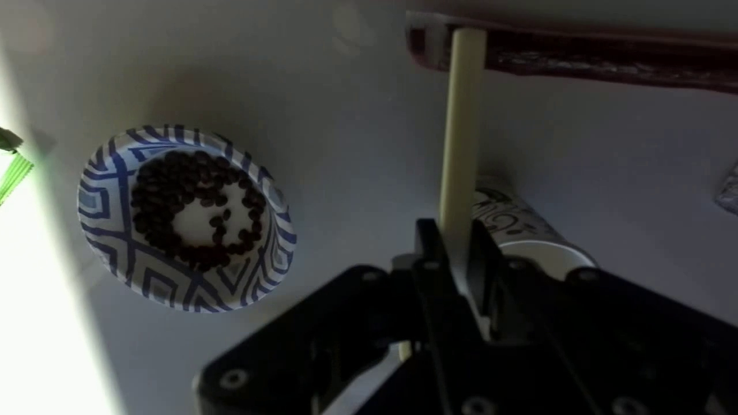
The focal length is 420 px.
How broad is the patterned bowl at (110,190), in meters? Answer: 0.143 meters
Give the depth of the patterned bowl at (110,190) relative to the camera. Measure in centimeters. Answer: 28.6 centimeters
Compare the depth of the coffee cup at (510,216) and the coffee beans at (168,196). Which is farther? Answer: The coffee beans
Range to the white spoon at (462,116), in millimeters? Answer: 152 millimeters
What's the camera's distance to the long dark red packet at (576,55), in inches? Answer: 10.0 inches
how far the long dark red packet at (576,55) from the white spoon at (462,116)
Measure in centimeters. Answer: 14.8 centimeters
